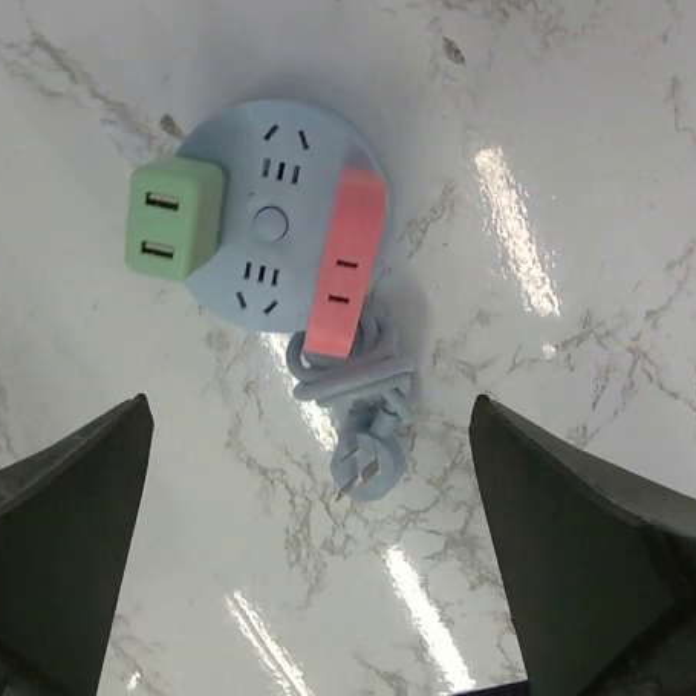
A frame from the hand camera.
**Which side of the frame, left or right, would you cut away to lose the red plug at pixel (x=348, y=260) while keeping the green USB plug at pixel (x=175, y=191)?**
right

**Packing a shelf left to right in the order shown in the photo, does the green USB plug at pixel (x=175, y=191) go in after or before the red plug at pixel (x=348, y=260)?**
before

